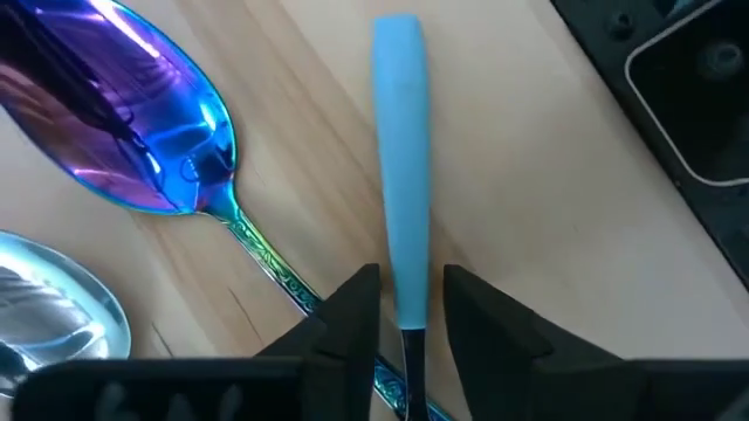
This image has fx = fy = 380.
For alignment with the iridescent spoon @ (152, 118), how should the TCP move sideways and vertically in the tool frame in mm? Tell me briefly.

Shift 63 millimeters to the left and 46 millimeters up.

